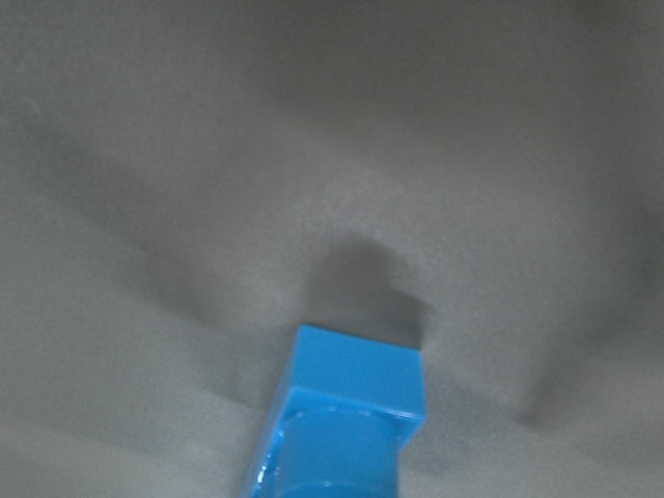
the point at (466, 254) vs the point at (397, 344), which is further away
The point at (397, 344).

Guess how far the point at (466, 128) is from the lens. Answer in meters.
~0.087 m.

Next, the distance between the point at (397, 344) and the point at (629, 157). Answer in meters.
~0.069 m.

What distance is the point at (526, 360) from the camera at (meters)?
~0.128 m.

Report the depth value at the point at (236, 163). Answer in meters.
~0.095 m.

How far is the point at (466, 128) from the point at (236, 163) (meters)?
~0.044 m.

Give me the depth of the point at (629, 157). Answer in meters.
~0.088 m.

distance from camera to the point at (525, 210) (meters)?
~0.097 m.

